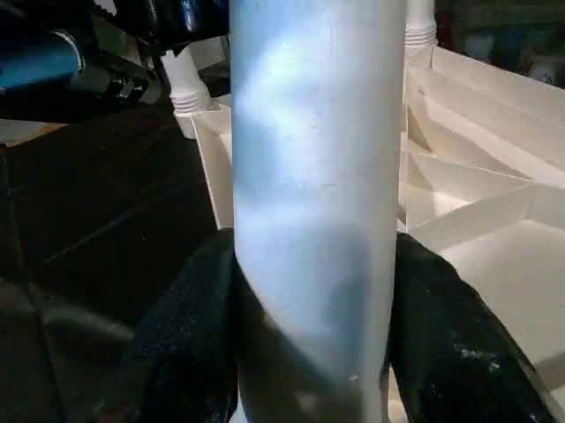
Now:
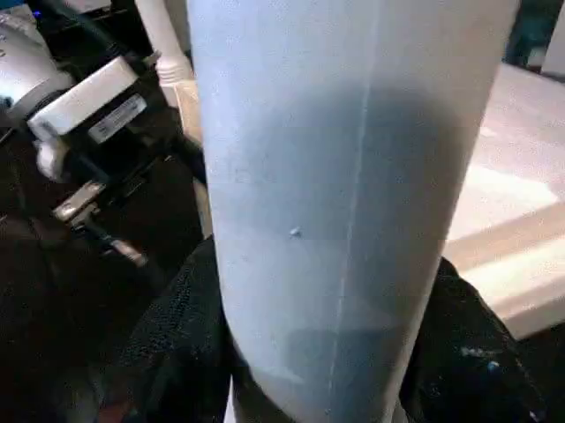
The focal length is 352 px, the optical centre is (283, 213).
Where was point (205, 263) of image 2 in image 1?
on the gripper
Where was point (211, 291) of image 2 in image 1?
on the gripper
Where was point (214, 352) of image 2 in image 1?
on the gripper
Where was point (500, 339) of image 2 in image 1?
on the gripper
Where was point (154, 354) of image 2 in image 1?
on the gripper
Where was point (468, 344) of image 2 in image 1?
on the gripper
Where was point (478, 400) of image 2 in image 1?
on the gripper
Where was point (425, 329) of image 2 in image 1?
on the gripper
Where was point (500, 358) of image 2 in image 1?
on the gripper
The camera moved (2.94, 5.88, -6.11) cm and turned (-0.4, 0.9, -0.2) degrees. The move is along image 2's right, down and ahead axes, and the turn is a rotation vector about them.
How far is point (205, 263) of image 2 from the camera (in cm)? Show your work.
Match in image 1: it moves with the camera, so can't triangulate
Depth by eye ~ 8.2 cm
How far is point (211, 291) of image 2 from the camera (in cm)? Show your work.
Match in image 1: it moves with the camera, so can't triangulate
Depth by eye ~ 7.6 cm
